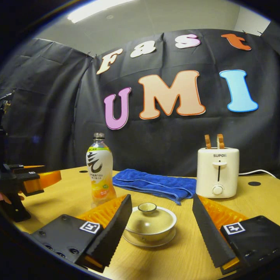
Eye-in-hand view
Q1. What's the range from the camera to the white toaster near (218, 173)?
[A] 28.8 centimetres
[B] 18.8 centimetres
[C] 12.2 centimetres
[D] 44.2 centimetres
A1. A

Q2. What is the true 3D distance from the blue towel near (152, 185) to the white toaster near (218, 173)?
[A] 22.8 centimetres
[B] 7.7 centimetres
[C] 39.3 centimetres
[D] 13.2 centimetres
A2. A

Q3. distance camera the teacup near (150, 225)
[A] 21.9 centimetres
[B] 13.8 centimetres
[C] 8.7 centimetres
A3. B

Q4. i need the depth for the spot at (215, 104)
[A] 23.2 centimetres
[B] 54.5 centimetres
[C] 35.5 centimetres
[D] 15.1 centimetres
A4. B

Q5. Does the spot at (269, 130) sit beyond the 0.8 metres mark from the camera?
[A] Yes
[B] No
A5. B

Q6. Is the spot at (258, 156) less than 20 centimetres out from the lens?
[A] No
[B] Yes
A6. A

